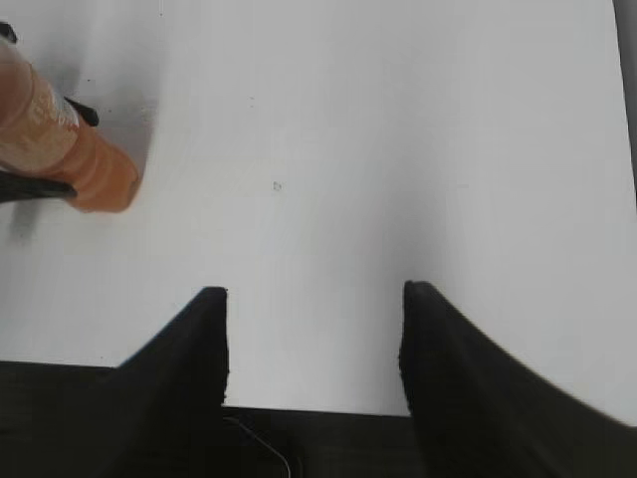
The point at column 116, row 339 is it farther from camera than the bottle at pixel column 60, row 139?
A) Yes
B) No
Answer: A
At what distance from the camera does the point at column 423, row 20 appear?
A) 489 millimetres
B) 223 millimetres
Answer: A
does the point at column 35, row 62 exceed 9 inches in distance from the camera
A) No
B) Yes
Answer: B
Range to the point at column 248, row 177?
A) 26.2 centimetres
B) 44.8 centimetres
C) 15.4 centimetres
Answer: B
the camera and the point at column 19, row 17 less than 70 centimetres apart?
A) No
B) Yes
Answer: B
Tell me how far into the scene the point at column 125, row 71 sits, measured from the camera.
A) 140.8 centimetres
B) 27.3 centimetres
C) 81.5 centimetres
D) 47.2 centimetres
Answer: D
